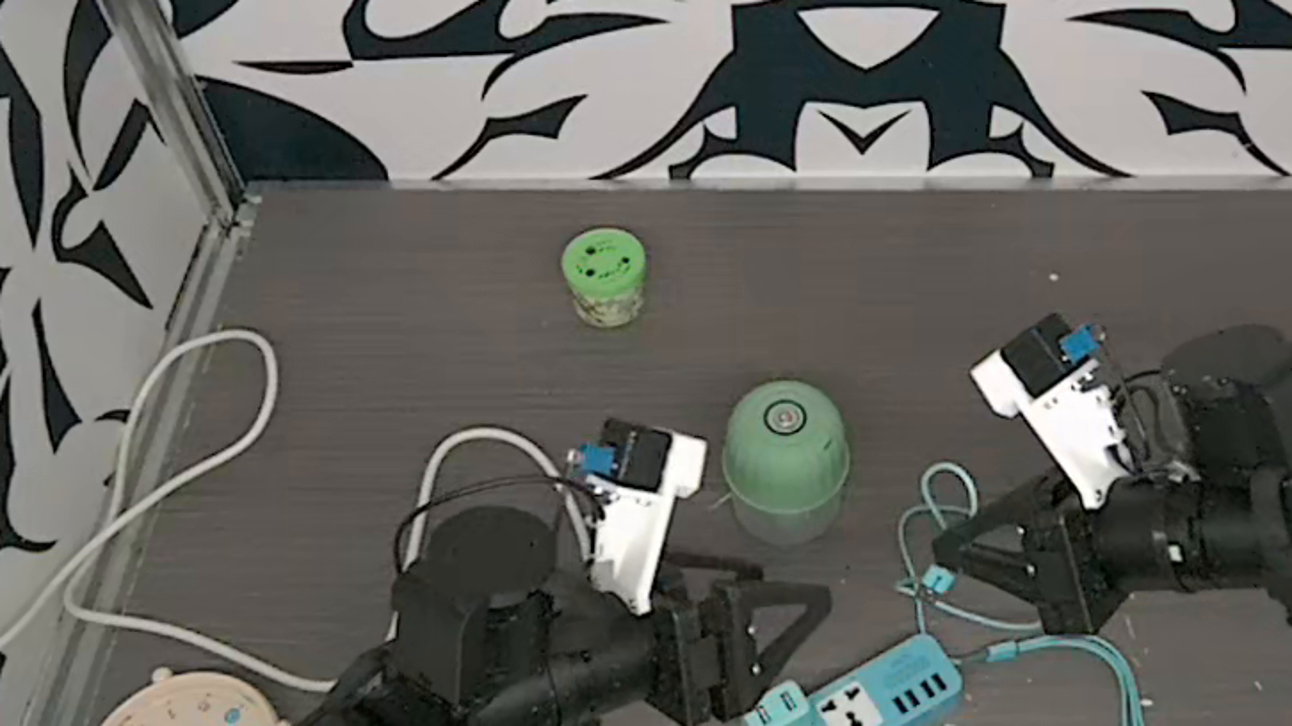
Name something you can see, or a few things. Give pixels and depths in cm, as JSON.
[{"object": "green cordless meat grinder", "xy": [789, 458], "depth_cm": 92.4}, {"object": "small green lid jar", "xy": [602, 266], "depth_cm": 109.8}, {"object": "teal power strip", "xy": [894, 691], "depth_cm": 89.4}]
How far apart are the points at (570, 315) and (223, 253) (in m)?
0.357
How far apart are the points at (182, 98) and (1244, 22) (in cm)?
90.6
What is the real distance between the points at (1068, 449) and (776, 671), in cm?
18.5
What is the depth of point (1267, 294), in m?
1.125
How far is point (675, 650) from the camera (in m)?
0.648
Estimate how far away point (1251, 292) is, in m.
1.115
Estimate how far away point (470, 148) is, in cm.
123.7
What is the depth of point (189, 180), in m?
1.215
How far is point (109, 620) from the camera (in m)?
0.965
